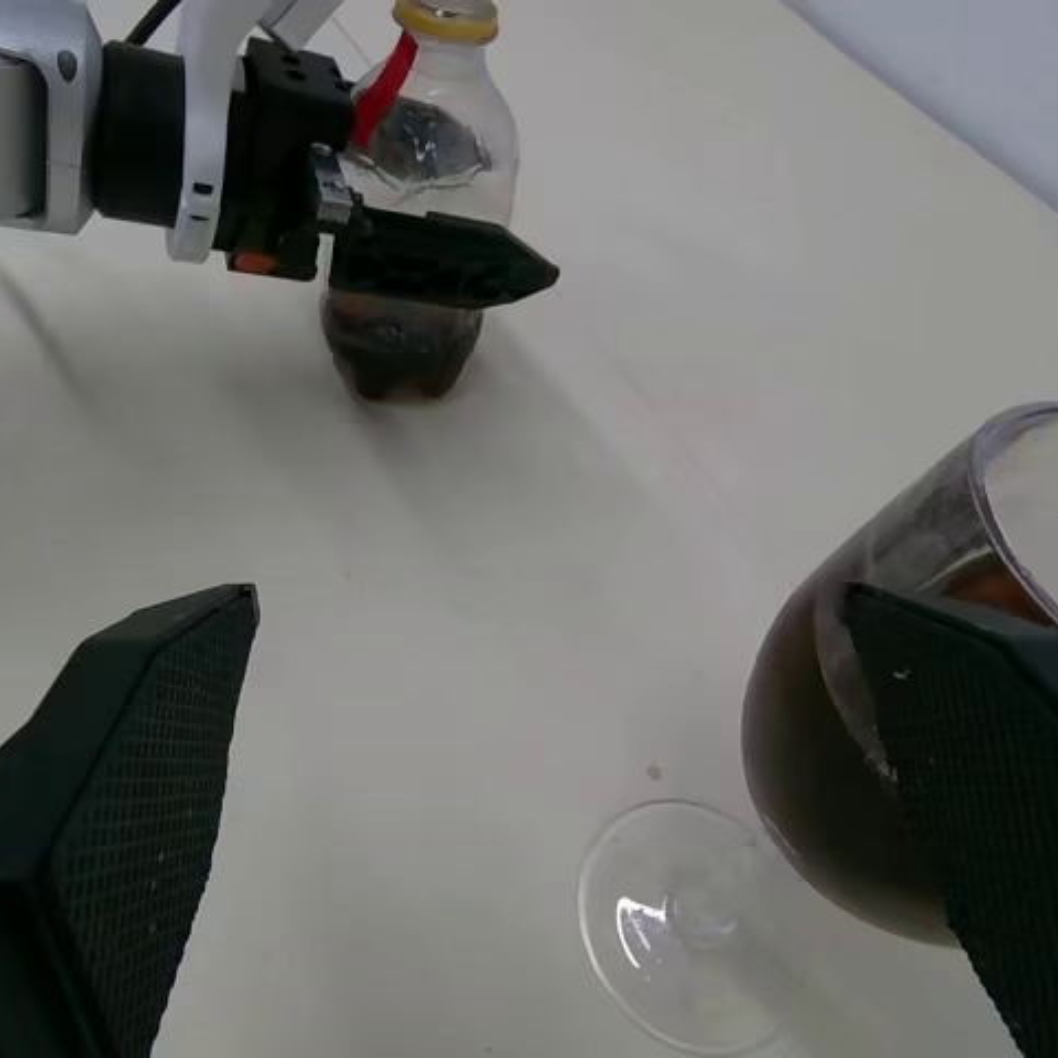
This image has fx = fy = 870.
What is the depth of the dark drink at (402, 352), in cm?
34.3
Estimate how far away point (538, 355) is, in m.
0.388
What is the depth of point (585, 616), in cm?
30.7
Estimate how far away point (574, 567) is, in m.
0.320
